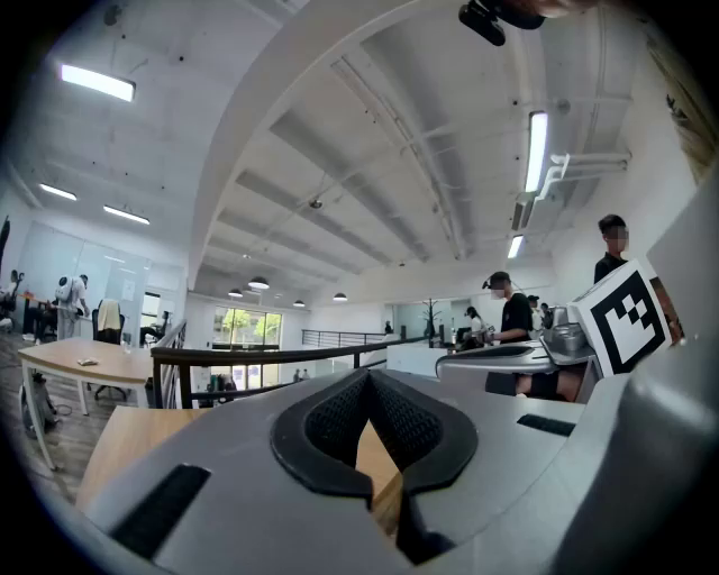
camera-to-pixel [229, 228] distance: 3.62 metres
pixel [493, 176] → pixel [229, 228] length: 5.83 metres
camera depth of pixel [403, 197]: 3.06 metres
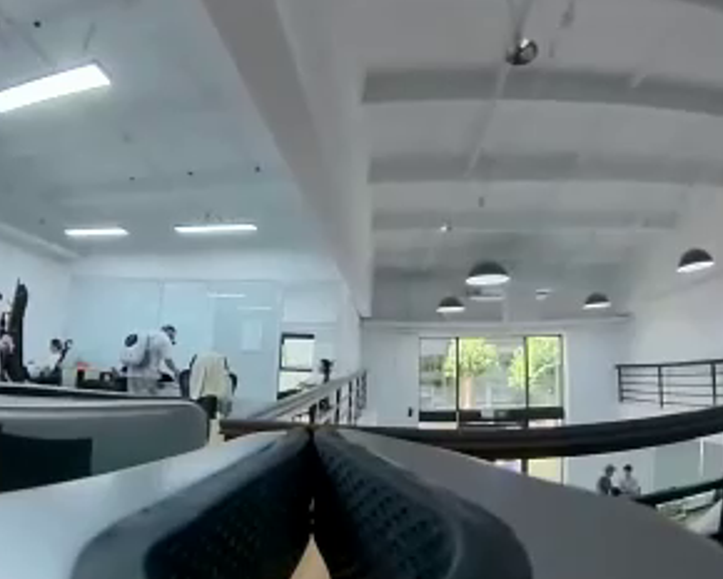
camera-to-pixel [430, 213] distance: 5.68 metres
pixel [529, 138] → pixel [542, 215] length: 1.74 metres
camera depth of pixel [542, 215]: 5.45 metres
